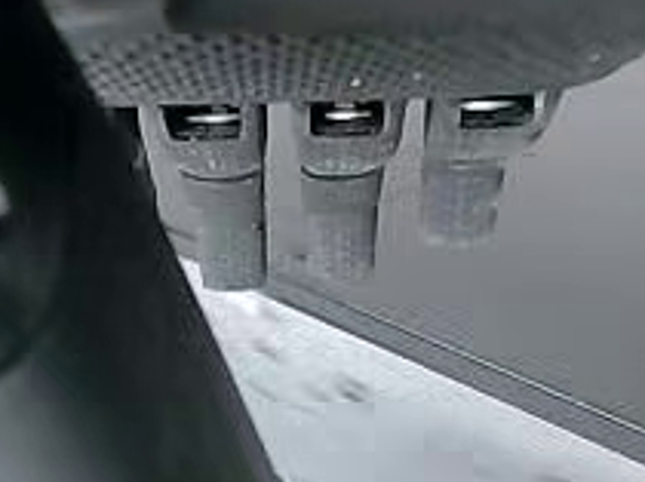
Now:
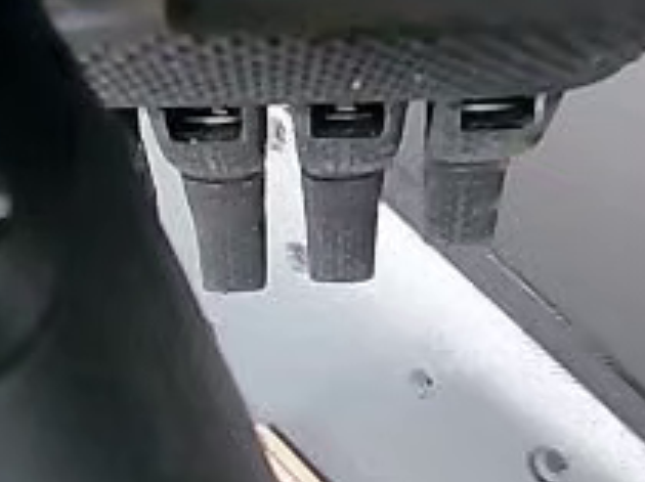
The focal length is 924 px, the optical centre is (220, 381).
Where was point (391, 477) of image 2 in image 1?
out of view
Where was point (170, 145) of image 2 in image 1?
on the gripper
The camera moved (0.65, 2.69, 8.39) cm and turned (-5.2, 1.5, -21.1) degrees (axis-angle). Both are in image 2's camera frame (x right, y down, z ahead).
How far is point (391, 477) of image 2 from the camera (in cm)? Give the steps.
In image 1: out of view, so can't triangulate
Estimated depth ≈ 30.9 cm
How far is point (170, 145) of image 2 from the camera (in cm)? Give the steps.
In image 1: it moves with the camera, so can't triangulate
Estimated depth ≈ 11.8 cm
